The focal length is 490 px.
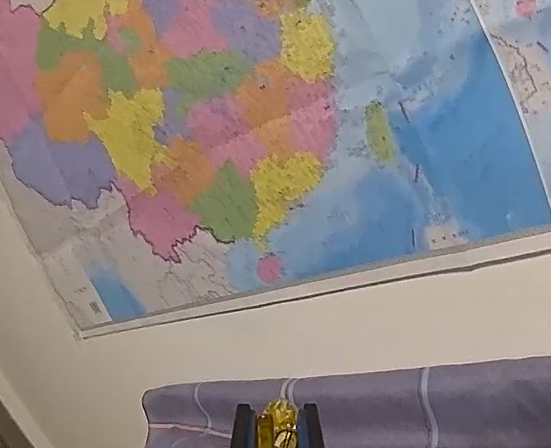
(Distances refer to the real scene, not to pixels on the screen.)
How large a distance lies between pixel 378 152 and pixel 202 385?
0.419m

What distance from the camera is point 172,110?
47.6cm

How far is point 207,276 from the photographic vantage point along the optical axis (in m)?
0.552

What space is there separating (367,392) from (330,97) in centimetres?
28.2

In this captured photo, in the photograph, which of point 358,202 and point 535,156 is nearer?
point 535,156

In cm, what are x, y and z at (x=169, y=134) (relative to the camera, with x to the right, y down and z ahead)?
(-10.9, -9.4, 49.3)

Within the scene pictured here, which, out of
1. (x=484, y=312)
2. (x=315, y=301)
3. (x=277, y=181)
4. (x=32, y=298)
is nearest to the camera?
(x=484, y=312)

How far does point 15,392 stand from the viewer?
1331 millimetres

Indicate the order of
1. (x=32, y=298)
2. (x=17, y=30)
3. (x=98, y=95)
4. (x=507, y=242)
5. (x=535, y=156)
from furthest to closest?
(x=32, y=298) → (x=17, y=30) → (x=98, y=95) → (x=507, y=242) → (x=535, y=156)

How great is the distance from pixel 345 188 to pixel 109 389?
68.8 cm

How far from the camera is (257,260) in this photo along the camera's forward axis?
499 millimetres

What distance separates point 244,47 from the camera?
40.1 centimetres

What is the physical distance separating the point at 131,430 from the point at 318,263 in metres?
0.669

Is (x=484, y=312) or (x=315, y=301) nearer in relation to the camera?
(x=484, y=312)

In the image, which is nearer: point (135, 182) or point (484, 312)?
point (484, 312)

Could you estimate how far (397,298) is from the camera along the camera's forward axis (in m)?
0.424

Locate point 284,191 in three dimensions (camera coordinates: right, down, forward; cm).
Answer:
(0.8, -2.9, 44.3)

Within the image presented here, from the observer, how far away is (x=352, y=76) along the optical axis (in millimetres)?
360

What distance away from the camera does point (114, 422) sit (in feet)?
3.060

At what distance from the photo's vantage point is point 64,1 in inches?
19.73

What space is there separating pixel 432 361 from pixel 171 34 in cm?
39.6

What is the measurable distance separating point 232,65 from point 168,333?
1.288 feet

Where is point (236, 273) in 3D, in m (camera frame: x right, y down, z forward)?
(-0.042, 0.053, 0.524)
